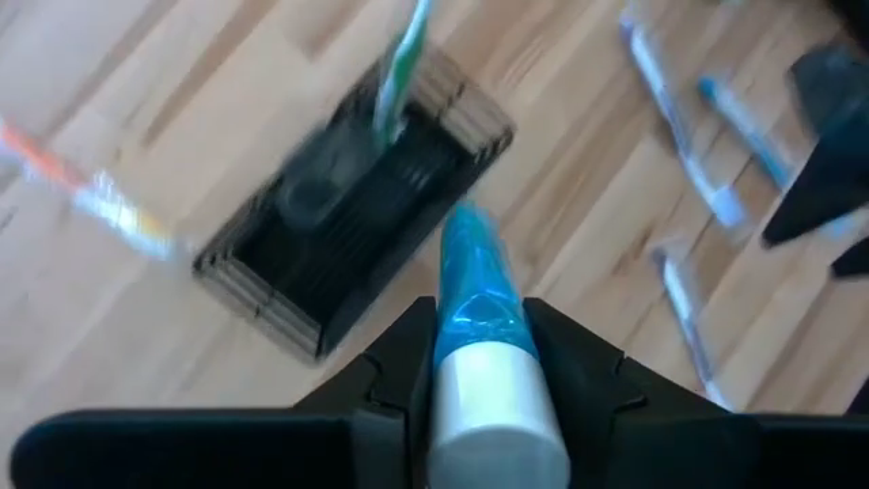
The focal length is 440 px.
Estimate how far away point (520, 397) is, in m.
0.07
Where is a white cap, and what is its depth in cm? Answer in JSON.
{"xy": [498, 448], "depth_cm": 6.6}
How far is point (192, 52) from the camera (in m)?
0.28
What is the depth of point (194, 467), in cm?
3.6
